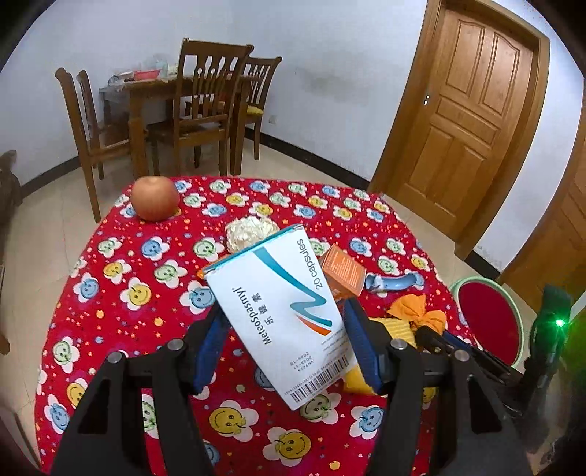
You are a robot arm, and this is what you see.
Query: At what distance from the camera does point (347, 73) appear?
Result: 133.2 cm
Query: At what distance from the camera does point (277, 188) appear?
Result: 40.9 cm
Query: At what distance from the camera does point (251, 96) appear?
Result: 155.5 cm
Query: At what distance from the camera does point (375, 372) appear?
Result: 6.5 cm
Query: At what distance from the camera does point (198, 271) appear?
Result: 24.1 cm
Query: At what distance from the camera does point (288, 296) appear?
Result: 9.8 cm
